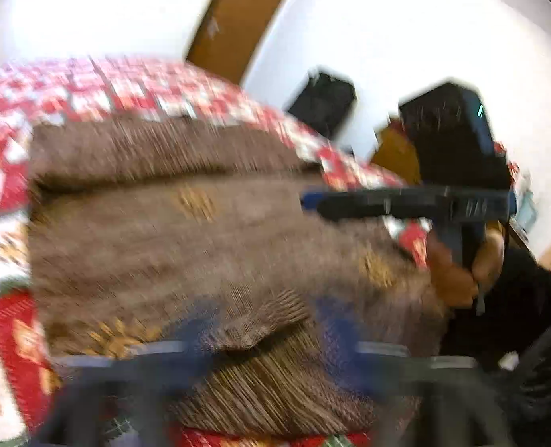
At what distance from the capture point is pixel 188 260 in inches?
6.90

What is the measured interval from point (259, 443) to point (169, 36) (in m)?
2.484

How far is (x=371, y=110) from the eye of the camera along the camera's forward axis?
1723mm

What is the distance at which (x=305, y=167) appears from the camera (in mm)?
389

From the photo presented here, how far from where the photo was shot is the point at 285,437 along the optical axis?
0.106m

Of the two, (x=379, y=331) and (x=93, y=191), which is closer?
(x=93, y=191)

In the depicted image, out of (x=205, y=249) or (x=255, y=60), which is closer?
(x=205, y=249)

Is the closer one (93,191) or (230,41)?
(93,191)

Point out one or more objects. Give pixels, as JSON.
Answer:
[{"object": "brown door", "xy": [240, 18]}, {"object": "dark sleeve", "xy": [536, 300]}]

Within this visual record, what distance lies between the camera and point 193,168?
259 mm

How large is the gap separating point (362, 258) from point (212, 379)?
220 mm

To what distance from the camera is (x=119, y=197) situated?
183mm

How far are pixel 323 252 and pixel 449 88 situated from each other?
0.666 feet

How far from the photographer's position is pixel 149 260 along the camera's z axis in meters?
0.157

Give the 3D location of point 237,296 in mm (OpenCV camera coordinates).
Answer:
(-28, 54, 175)

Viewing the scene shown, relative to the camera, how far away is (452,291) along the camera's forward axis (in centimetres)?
16.0

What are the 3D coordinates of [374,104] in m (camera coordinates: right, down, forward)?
(0.794, -0.966, 1.690)

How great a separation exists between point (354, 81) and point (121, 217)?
2.128m
